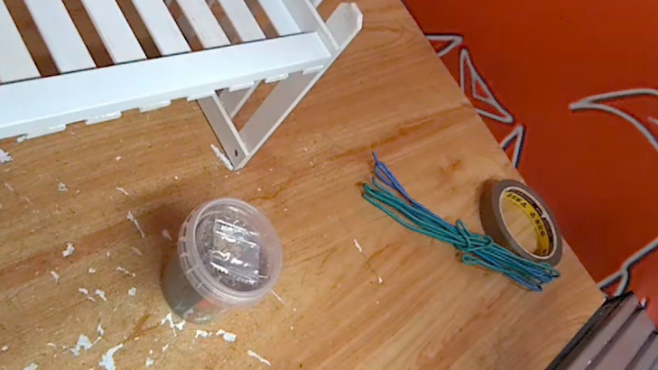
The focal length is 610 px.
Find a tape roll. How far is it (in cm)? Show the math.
Position in the image: (514, 211)
Opposite edges: (486, 188), (559, 261)
Apparent span = sqrt((559 - 486)^2 + (261 - 188)^2) = 103 px
True span: about 10.5 cm
Depth = focal length * true span / apparent span = 610 * 10.5 / 103 = 62.2 cm
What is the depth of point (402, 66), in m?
0.701
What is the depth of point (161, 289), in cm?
42.5
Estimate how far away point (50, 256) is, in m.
0.398
